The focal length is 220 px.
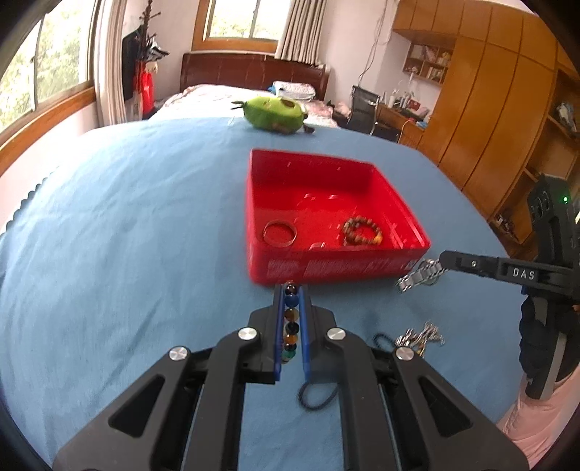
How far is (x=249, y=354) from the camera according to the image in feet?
0.239

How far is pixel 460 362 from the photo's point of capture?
0.734 feet

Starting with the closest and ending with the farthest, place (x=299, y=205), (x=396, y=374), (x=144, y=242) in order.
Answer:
(x=396, y=374), (x=144, y=242), (x=299, y=205)

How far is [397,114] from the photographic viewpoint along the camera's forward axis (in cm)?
210.7

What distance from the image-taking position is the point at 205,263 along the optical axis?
0.269 metres

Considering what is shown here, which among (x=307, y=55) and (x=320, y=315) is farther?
(x=307, y=55)

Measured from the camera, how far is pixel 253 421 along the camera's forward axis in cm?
15.7

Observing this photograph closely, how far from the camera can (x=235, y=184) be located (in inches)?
15.49

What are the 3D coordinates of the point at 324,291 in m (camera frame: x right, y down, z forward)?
(0.043, 0.067, 0.278)

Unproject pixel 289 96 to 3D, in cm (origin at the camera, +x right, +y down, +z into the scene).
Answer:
(-0.8, -152.1, 204.4)

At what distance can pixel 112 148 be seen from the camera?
0.435m

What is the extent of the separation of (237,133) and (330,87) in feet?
8.545

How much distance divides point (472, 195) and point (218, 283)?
1976 millimetres

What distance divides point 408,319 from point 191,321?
27.9 cm

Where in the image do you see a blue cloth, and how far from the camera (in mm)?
(127, 217), 289 mm

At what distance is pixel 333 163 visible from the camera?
41.1 centimetres

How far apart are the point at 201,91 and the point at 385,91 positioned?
96.21 inches

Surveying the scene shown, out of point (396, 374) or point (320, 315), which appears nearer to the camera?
point (396, 374)
